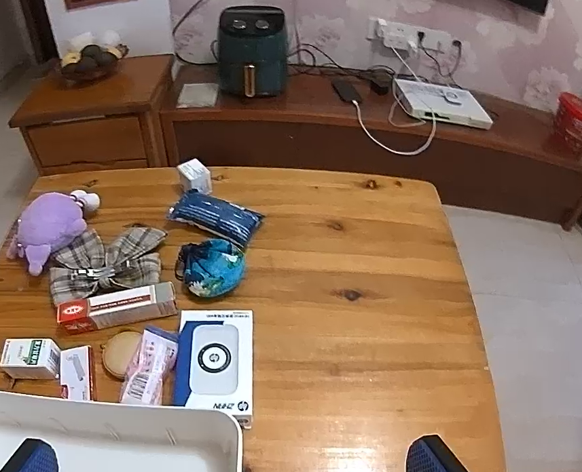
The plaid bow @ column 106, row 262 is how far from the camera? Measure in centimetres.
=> 47.0 cm
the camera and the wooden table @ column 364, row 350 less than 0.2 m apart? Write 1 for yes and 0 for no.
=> 0
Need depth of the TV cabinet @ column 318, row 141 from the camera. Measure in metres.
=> 1.350 m
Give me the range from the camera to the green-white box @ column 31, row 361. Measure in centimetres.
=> 36.3 cm
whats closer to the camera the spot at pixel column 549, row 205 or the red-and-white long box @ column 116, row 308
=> the red-and-white long box @ column 116, row 308
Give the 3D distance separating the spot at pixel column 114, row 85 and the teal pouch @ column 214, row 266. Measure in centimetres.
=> 106.9 cm
